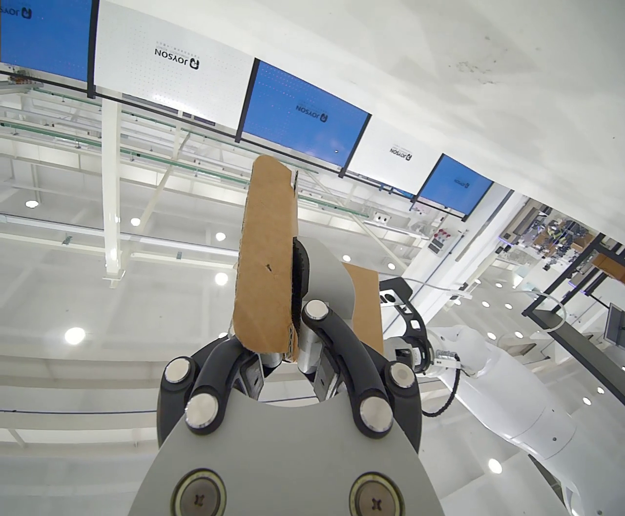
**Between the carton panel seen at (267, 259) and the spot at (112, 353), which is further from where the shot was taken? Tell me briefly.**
The spot at (112, 353) is farther.

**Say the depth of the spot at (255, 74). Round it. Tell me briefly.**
Roughly 6 ft.

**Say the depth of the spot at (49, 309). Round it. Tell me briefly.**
About 10 ft from the camera.

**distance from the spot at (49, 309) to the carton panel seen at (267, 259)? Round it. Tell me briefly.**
roughly 15 ft

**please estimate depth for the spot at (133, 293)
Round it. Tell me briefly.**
Around 11 ft.

